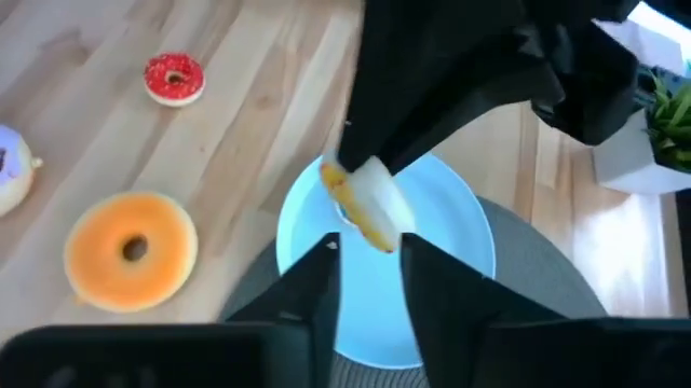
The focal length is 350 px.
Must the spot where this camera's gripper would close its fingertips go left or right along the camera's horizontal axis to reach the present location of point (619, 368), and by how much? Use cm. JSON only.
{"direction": "right", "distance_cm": 1.8}

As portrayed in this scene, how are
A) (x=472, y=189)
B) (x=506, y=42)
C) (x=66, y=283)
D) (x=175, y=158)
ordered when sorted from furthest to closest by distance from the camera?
(x=472, y=189), (x=175, y=158), (x=66, y=283), (x=506, y=42)

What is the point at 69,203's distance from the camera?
26.3 centimetres

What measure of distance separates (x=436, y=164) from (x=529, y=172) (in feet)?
0.398

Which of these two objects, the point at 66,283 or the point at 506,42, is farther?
the point at 66,283

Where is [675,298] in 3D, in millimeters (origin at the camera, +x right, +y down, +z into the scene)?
(338, 107, 355)

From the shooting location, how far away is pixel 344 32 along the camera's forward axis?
38.4cm

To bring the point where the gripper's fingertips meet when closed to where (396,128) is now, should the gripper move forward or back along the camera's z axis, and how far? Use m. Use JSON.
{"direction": "forward", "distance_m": 0.027}

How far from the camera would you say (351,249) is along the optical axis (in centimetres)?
29.4

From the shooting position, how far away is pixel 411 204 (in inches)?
12.56

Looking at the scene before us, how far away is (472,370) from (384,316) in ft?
0.740

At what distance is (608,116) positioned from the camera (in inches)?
5.81

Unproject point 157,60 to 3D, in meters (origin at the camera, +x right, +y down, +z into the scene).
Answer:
(-0.161, -0.114, 0.300)

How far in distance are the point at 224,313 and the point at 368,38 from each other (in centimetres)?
22.1

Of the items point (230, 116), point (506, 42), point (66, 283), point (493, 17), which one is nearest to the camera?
point (493, 17)

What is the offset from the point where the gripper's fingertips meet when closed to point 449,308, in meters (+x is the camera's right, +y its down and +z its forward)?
(0.012, 0.006, -0.036)

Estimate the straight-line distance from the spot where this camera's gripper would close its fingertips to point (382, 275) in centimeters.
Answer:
19.2

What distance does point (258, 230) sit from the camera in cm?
28.7

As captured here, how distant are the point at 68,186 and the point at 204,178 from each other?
0.099 m

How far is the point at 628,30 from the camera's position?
1.644 ft

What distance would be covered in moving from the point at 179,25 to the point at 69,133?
0.143m

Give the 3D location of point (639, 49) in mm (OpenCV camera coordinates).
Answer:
(417, -204, 489)

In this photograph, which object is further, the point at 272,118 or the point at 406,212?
the point at 272,118

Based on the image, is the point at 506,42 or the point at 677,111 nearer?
the point at 506,42

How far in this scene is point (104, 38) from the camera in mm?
316

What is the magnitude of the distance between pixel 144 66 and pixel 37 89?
8.3 centimetres

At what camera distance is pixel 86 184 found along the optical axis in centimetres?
27.0
